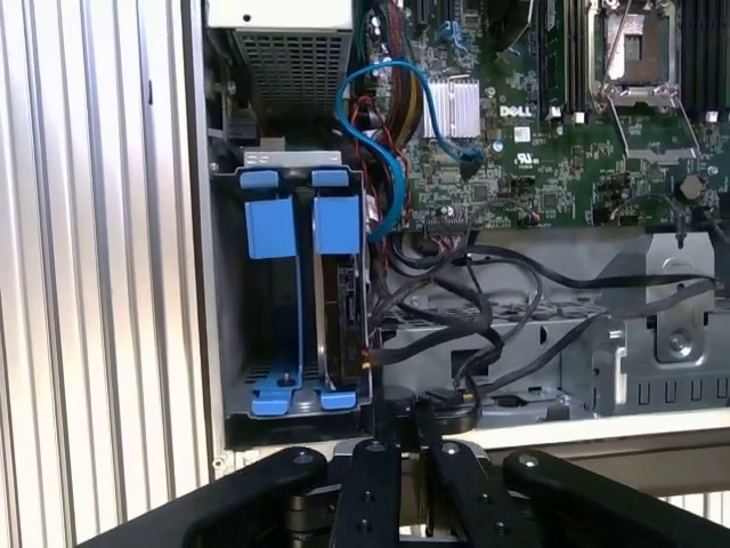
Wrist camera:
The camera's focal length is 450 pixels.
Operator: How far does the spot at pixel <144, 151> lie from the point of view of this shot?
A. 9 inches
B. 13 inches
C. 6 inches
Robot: B
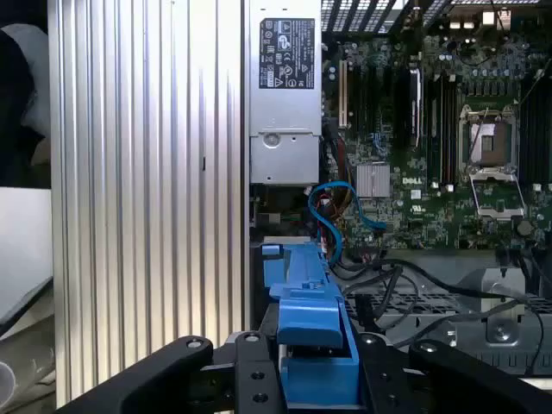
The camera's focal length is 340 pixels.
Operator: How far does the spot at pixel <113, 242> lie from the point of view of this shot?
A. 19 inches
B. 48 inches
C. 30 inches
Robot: A
